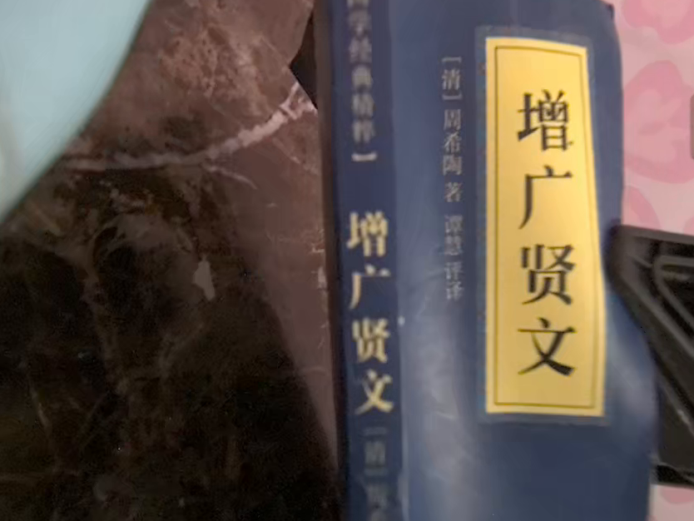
Does the navy book at x=494, y=368 come after or before the image centre in a right-to-left scan?
=> before
Panning which way, left or right, would bring the navy book at x=494, y=368 through the centre of the view before it exits?
=> right
If you cropped rows off the bottom of the photo one at a time, which of the yellow label at x=544, y=260 or the navy book at x=494, y=368 would disappear first?
=> the navy book
With y pointing up, when moving the mouse from the yellow label at x=544, y=260 to the navy book at x=494, y=368, is the vertical offset positive or negative?
=> negative
